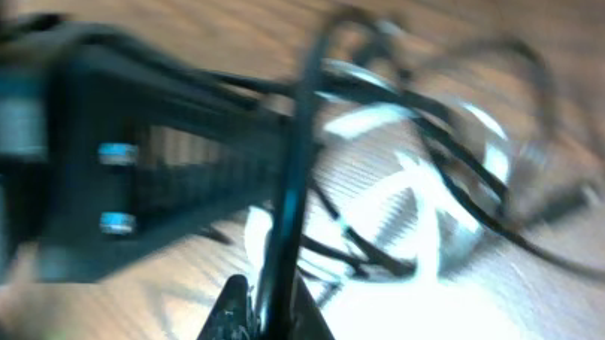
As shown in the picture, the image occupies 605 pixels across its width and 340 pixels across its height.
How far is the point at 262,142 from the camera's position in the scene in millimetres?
140

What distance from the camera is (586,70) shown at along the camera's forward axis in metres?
0.26

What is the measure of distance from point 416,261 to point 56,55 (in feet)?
0.80

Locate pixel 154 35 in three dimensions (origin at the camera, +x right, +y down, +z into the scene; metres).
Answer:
(-0.124, -0.113, 0.389)

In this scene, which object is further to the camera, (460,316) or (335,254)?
(335,254)

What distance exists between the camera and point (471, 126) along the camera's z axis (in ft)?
0.92

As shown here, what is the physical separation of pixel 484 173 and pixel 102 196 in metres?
0.22

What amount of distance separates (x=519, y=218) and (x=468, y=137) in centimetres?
5.0

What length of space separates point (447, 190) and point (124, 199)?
0.21 metres

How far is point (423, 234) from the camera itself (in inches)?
11.74

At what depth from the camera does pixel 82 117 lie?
11.2 cm

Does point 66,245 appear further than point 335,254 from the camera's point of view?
No

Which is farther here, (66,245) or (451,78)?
(451,78)

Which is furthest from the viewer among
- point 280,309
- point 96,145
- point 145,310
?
point 145,310

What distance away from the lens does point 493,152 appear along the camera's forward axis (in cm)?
27.8

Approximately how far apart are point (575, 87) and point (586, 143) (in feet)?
0.10

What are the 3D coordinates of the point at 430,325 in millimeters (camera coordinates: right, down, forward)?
(74, 91, 299)

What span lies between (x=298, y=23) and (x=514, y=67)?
138mm

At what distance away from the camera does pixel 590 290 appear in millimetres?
261

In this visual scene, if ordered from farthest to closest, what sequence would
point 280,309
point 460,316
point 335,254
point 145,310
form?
1. point 145,310
2. point 335,254
3. point 460,316
4. point 280,309

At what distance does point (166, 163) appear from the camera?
0.13m

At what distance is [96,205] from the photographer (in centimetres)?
12.3

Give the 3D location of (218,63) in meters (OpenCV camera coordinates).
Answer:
(-0.064, -0.081, 0.360)
